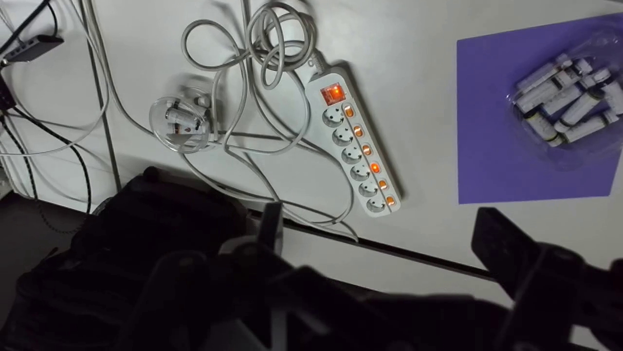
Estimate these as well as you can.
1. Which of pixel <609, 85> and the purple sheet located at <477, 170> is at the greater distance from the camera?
purple sheet located at <477, 170>
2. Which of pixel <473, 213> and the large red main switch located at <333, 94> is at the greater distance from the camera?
pixel <473, 213>
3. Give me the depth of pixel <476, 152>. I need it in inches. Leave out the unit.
26.2
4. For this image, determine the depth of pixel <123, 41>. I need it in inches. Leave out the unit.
26.6
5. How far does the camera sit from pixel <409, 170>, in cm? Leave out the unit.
71.8
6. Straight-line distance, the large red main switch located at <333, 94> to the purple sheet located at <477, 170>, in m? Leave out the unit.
0.317
